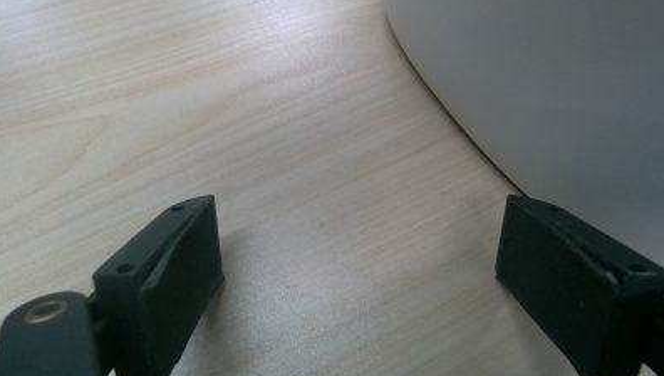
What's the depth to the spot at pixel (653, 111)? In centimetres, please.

8.3 centimetres

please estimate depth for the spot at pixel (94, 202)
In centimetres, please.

11.5 centimetres

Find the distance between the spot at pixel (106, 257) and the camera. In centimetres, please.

10.6 centimetres

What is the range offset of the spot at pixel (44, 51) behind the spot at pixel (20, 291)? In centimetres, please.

4.6 centimetres

